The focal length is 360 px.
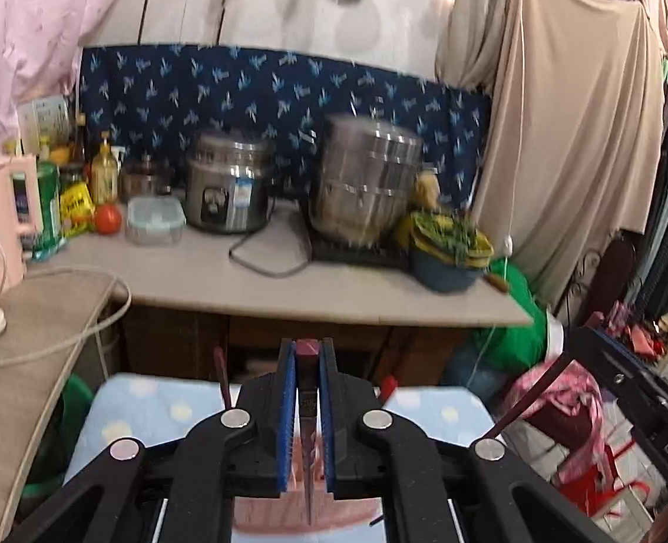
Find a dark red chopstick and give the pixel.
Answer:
(307, 437)

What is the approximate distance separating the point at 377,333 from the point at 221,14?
113.2 centimetres

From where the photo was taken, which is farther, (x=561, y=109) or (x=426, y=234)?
(x=561, y=109)

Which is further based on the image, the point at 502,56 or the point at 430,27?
the point at 430,27

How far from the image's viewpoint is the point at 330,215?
3.026 ft

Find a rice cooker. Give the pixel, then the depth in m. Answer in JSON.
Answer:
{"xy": [227, 193], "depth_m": 0.873}

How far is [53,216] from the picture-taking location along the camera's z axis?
62.8cm

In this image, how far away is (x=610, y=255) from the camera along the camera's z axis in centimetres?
118.5

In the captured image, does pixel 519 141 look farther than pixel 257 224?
Yes

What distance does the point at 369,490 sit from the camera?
0.222 feet

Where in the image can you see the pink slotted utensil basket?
(300, 511)

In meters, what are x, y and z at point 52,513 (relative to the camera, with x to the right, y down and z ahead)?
(-0.052, 0.048, 0.041)

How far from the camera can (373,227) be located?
0.931 m

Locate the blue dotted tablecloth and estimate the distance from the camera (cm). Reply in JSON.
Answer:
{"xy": [165, 414], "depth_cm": 47.2}

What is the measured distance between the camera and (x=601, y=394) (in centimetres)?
105.1

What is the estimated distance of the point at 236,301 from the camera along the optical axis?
0.711 metres

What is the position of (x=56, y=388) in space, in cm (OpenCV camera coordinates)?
(-37.4, 16.8, 36.9)

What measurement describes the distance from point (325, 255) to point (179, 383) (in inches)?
20.23

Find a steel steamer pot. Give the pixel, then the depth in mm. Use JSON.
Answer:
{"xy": [365, 184], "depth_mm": 859}

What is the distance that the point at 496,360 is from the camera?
42.55 inches

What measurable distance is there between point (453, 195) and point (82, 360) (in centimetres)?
121.4

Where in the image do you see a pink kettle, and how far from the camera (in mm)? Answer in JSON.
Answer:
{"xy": [6, 219], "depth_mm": 450}

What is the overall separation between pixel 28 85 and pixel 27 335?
736 mm
